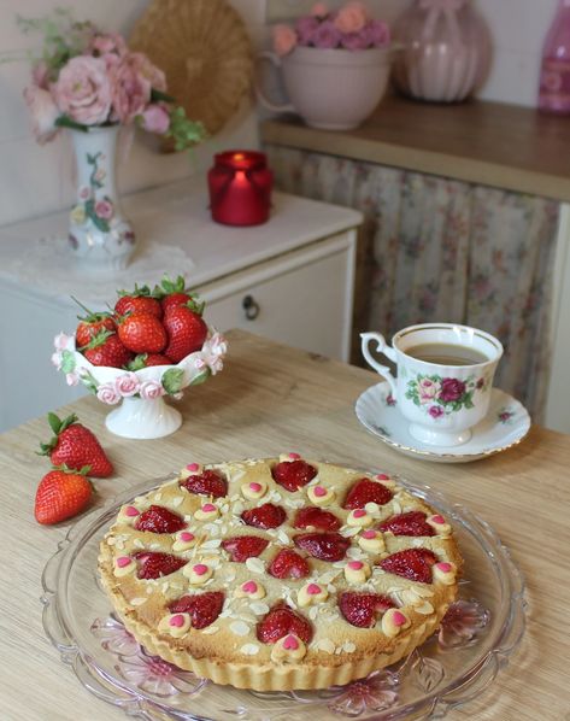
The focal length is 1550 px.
Please report the distance between the lens and the teacup @ column 439, row 377.
1) 1.3 m 2) 2.5 m 3) 0.9 m 4) 1.8 m
1)
Is it the saucer @ column 475, row 449 or the spot at pixel column 153, row 185 that's closer to the camera?
1) the spot at pixel column 153, row 185 2) the saucer @ column 475, row 449
2)
The white ceramic vase @ column 99, row 205 from the spot at pixel column 153, row 185, distance?
1) 0.4 m 2) 0.2 m
1)
Give an estimate of the distance between the strawberry bakewell tart @ column 280, row 573 and the saucer @ column 475, row 449.
1) 0.4 m 2) 0.3 m
2)
Next, the distance between the bunch of strawberries in bowl @ column 142, row 346 and the flower bouquet @ column 93, row 119.
1) 0.7 m 2) 1.0 m 3) 0.5 m
3)
Can you tell if the bunch of strawberries in bowl @ column 142, row 346 is closer to the camera than the flower bouquet @ column 93, row 119?
1) Yes 2) No
1)
the depth at the white ceramic vase @ column 99, row 205?
1) 1.8 m 2) 3.0 m
1)
How far from the camera would you say the strawberry bakewell tart @ column 280, row 573 is?
1) 1.1 m 2) 1.6 m
1)
